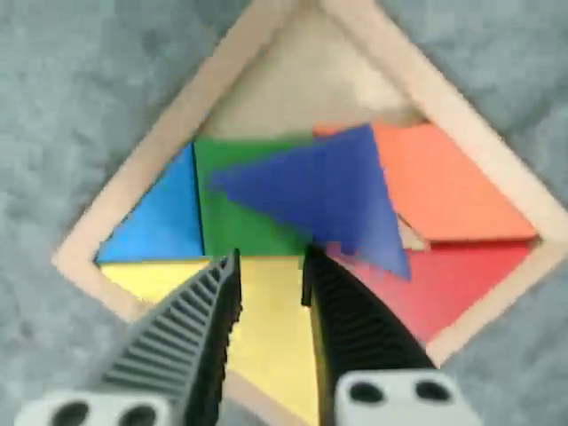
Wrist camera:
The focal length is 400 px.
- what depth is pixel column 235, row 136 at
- Approximately 0.122 m.
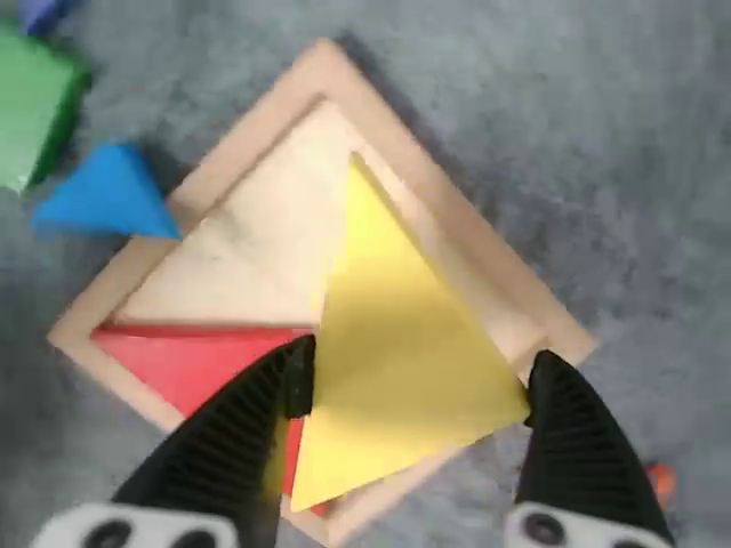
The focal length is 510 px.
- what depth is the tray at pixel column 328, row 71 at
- Approximately 0.133 m.
